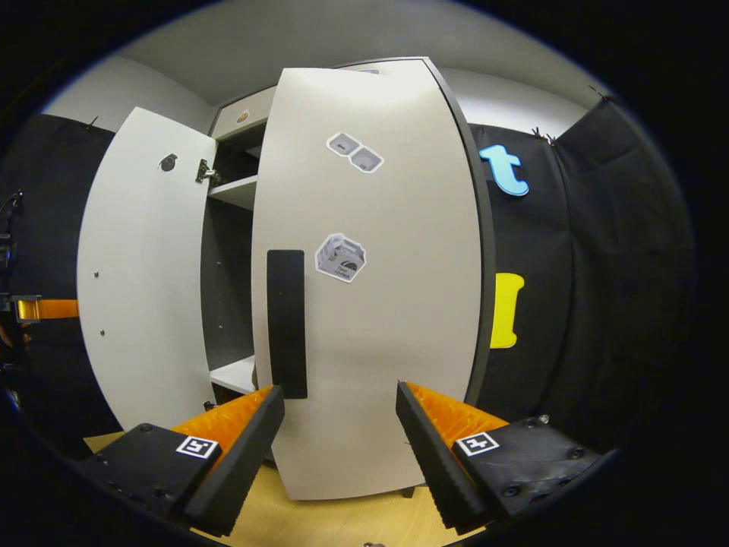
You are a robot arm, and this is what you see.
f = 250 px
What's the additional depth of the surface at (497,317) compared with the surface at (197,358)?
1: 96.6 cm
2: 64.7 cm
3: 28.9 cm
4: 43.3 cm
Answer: 4
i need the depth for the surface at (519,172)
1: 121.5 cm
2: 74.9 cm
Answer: 2
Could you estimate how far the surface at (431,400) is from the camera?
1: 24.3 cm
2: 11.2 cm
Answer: 2
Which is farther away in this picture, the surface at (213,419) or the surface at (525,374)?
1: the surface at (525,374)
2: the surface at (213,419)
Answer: 1
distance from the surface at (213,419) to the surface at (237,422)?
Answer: 1.2 cm.
